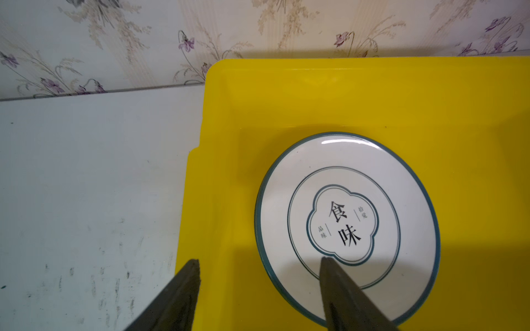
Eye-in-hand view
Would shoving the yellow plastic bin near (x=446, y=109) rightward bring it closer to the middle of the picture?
No.

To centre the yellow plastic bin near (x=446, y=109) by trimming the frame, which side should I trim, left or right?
Left.

